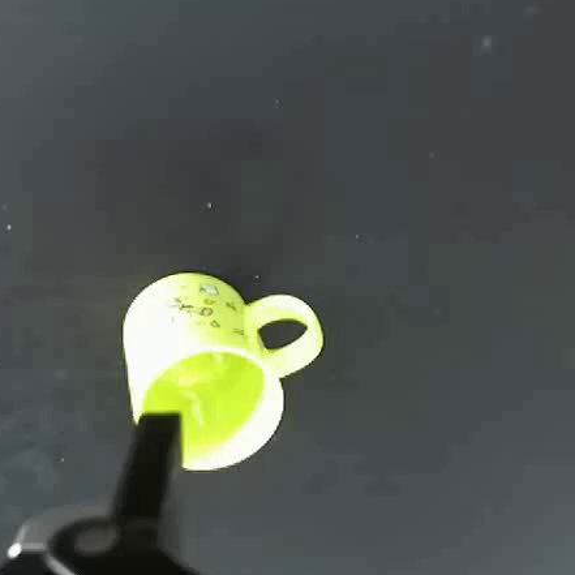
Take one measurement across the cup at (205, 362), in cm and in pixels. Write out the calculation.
Actual span ~ 11.6 cm
Endpoints: (124, 316), (282, 406)
Apparent span = sqrt((282 - 124)**2 + (406 - 316)**2) = 182 px
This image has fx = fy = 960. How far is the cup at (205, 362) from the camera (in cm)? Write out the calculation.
Distance from the camera = focal length * actual span / apparent span = 960 * 11.6 / 182 = 61.2 cm
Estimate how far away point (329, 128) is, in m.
0.582
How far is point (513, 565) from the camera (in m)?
0.814
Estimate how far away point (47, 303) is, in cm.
60.1
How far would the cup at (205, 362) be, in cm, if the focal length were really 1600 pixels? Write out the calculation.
Distance from the camera = focal length * actual span / apparent span = 1600 * 11.6 / 182 = 102.0 cm
